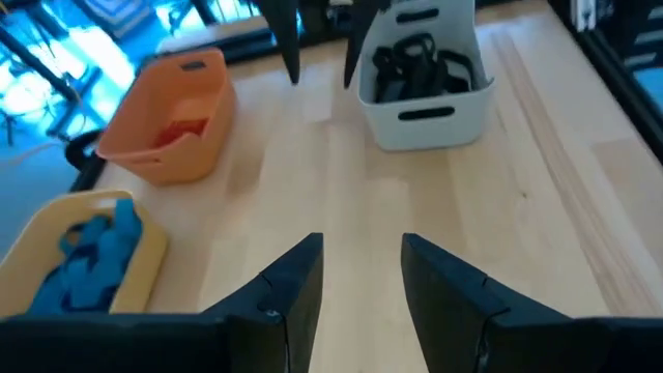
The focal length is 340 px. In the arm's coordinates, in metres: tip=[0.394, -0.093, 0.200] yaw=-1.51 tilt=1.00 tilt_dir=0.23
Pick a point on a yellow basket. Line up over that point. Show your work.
Yellow basket: pixel (35, 255)
Where the gripper would land: (413, 361)
Error right in the image ~ -0.405 m
Error up in the image ~ 0.114 m
Image right, in the arm's axes = (cos(yaw), sin(yaw)) = (cos(-1.51), sin(-1.51)) = (0.061, -0.998)
Image up, in the arm's axes = (-sin(yaw), cos(yaw)) = (0.998, 0.061)
Move = error right * image right + error up * image up = -0.405 * (0.061, -0.998) + 0.114 * (0.998, 0.061) = (0.089, 0.411) m
New position = tip + move = (0.394, -0.093) + (0.089, 0.411) = (0.483, 0.318) m
Length of the move = sqrt(0.089**2 + 0.411**2) = 0.421 m
Already lined up (within 0.02 m)? 0.421 >= 0.02, so no
